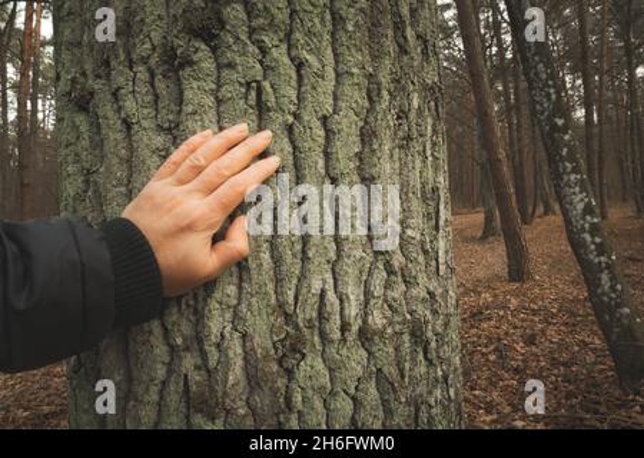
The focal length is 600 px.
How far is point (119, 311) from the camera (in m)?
0.56
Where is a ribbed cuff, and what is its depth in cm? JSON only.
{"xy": [133, 274], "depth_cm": 56.0}
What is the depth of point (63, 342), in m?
0.54
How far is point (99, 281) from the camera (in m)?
0.55
